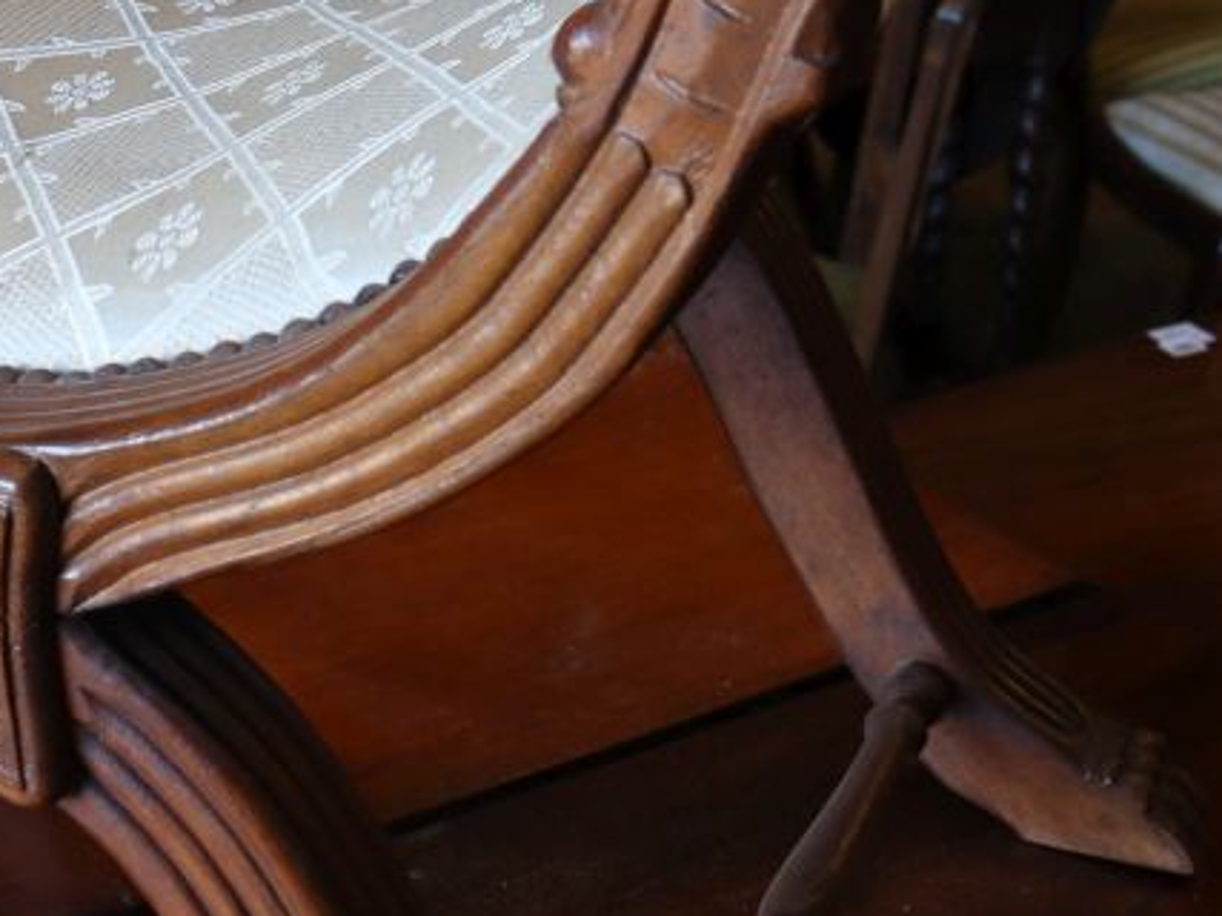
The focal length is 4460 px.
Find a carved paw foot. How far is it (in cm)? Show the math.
Pixel: (1066, 771)
Edge pixels: (954, 711), (1197, 840)
Span in pixels = √((1197 − 954)² + (840 − 711)²) = 275 px
Actual span ≈ 9.9 cm
Depth = focal length × actual span / span in pixels = 4460 × 9.9 / 275 = 160.6 cm
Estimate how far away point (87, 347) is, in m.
1.299
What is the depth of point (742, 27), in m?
1.128
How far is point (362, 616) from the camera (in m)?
1.781
